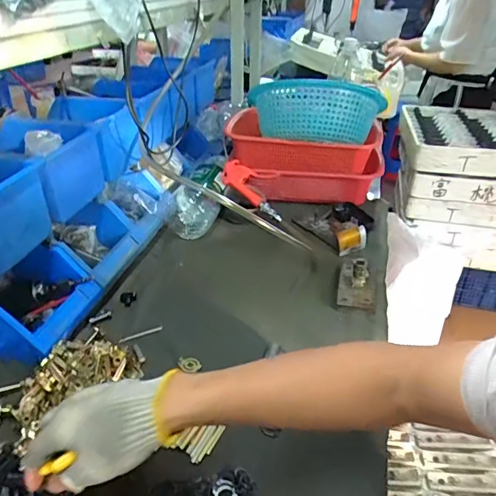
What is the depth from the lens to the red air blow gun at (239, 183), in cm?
95.7
